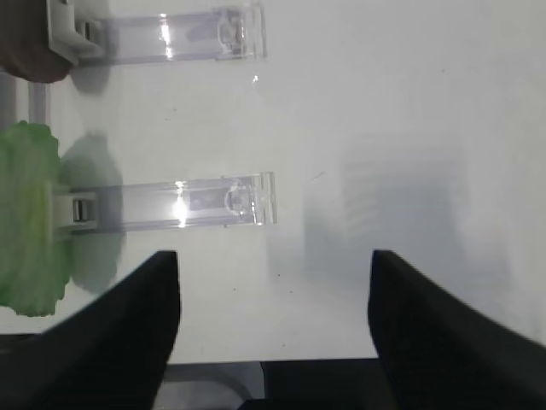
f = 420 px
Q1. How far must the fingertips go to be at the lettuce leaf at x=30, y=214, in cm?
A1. 19.0 cm.

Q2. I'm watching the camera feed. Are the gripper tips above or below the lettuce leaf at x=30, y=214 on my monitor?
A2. Below.

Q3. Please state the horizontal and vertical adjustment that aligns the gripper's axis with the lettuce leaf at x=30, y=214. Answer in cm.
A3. Left 14.3 cm, down 3.5 cm.

